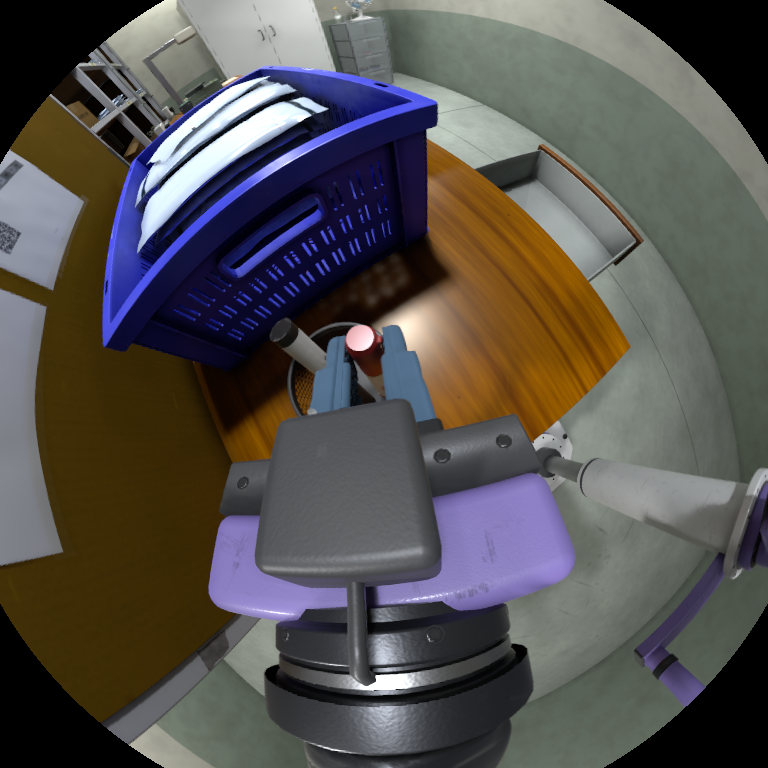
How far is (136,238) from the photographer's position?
0.18 metres

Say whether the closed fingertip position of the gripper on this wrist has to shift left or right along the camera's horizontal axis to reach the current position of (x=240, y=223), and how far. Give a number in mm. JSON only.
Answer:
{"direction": "left", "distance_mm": 85}

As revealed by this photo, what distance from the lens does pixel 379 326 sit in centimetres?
28.2

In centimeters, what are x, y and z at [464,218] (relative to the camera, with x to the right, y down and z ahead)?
(10.3, -21.3, 28.6)

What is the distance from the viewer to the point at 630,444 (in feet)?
3.06

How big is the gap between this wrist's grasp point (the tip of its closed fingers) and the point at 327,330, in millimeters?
47

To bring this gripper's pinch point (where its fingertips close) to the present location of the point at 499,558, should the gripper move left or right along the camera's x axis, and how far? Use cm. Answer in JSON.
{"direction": "right", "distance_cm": 3.3}

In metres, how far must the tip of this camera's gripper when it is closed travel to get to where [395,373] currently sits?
0.05

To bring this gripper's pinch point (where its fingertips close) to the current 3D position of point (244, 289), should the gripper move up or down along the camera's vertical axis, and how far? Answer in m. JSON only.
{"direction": "up", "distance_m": 0.066}

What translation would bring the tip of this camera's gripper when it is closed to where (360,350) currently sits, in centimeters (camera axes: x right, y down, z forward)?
(-0.3, 0.3, -2.3)

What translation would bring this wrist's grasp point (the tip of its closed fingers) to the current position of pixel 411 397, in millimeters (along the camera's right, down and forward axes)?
(19, 25, -57)

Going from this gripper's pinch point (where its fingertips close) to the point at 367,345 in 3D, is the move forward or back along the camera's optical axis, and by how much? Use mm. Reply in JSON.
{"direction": "back", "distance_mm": 23}

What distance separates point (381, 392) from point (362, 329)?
10.9 centimetres

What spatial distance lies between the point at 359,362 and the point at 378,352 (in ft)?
0.04

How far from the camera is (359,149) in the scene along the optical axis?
0.13 metres

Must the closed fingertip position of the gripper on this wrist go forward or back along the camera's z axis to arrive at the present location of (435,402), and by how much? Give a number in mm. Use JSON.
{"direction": "forward", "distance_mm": 107}

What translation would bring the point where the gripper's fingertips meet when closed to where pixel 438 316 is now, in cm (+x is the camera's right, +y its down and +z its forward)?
(6.7, -5.2, 11.8)

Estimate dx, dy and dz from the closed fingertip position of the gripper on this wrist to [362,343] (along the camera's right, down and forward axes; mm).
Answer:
(-2, -1, -23)

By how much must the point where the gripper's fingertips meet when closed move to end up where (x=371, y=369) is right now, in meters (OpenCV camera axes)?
(0.001, 0.011, 0.005)
